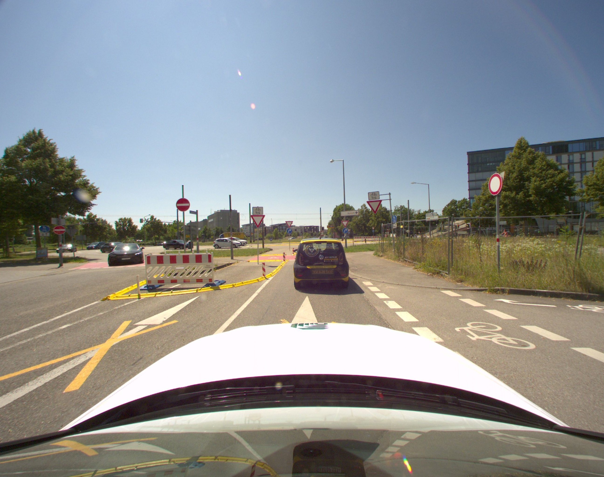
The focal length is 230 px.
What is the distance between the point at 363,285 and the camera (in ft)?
22.6

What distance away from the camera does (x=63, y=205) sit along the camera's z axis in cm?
2068

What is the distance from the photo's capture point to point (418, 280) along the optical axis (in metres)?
7.16

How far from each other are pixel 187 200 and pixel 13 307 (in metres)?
6.08

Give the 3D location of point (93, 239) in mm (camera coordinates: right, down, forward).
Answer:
(-55291, 592, 58706)

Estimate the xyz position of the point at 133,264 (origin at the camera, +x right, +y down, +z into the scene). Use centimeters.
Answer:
(-1197, 187, 1564)

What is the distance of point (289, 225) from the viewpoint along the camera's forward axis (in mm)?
24814

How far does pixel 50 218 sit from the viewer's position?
2067cm

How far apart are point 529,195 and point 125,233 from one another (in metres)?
90.7

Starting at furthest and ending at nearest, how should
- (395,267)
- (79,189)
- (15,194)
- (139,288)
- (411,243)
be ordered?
(79,189)
(15,194)
(411,243)
(395,267)
(139,288)

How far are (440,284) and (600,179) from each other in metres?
43.8

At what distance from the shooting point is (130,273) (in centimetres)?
1091

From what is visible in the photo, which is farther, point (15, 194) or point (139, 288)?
point (15, 194)

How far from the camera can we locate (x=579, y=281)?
5.50 m

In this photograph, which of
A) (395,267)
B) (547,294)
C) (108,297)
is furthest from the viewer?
(395,267)

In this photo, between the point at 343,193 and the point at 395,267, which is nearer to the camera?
the point at 395,267

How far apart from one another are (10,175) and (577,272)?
37.3 metres

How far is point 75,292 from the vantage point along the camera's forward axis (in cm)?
703

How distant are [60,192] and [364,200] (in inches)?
1090

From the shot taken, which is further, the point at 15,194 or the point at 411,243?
the point at 15,194

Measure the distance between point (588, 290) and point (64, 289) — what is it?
1482 cm

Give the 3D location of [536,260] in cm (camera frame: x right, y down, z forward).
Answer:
(647, 63, 634)

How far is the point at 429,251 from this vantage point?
1001 cm
